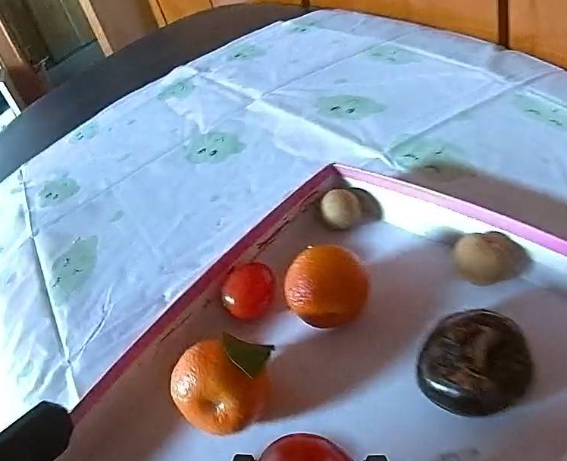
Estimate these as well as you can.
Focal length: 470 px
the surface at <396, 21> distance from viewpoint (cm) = 53.9
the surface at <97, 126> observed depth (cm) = 52.8
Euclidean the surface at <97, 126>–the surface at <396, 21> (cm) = 38.3
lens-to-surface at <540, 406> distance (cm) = 16.5
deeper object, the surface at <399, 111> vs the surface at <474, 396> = surface at <399, 111>
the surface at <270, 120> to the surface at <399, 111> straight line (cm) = 11.1
